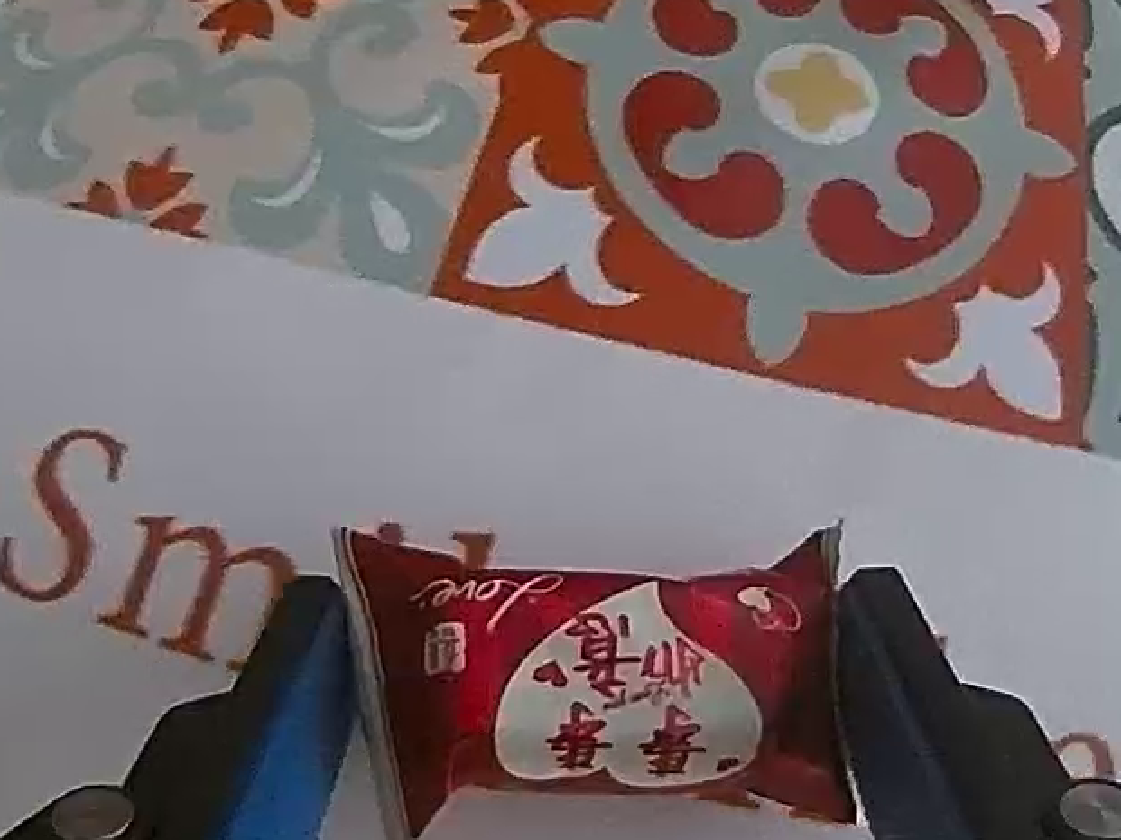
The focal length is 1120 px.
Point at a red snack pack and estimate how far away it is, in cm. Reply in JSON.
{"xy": [497, 676], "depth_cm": 10.4}
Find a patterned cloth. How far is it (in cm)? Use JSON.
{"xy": [1028, 24], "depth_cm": 17.9}
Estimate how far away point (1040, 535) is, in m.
0.137
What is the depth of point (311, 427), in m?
0.140
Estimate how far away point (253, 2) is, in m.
0.173
